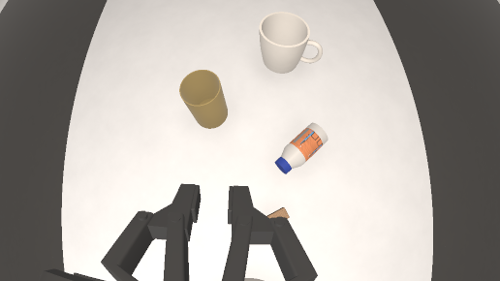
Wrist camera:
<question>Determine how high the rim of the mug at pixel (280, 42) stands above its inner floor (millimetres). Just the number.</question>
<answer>95</answer>
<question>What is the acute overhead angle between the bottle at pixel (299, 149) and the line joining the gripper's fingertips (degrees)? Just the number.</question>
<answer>42</answer>
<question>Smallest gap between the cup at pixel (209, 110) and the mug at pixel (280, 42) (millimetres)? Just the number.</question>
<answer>114</answer>
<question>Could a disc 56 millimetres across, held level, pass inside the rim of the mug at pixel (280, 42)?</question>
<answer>Yes</answer>
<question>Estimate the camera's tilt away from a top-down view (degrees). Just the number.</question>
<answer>16</answer>
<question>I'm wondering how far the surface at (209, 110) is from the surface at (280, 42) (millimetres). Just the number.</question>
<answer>247</answer>
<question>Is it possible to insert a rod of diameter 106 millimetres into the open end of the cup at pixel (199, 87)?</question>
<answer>No</answer>
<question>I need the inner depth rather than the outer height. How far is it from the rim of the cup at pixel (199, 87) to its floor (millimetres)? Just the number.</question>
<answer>105</answer>
